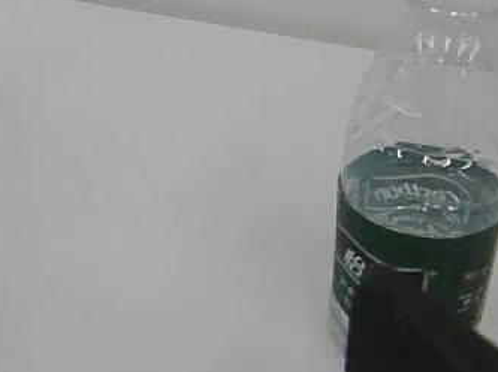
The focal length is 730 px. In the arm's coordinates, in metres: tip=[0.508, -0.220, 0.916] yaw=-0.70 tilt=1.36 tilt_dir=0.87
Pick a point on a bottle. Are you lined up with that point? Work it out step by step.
Bottle: pixel (426, 196)
Where the gripper would land if it went straight down: below the image
Error right in the image ~ 0.093 m
Error up in the image ~ 0.101 m
Image right, in the arm's axes = (cos(yaw), sin(yaw)) = (cos(-0.70), sin(-0.70)) = (0.765, -0.644)
Image up, in the arm's axes = (-sin(yaw), cos(yaw)) = (0.644, 0.765)
Move = error right * image right + error up * image up = 0.093 * (0.765, -0.644) + 0.101 * (0.644, 0.765) = (0.136, 0.017) m
Target = tip + move = (0.508, -0.220) + (0.136, 0.017) = (0.644, -0.203) m
Distance to move = sqrt(0.136**2 + 0.017**2) = 0.137 m
Lined up (within 0.02 m)? 0.137 >= 0.02, so no
